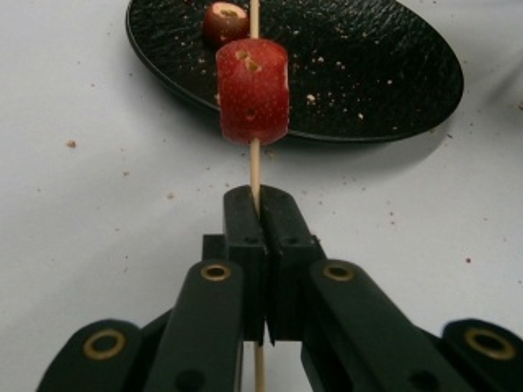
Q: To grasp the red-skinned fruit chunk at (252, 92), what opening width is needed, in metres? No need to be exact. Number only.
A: 0.02
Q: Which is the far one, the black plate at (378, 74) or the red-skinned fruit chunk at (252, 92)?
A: black plate
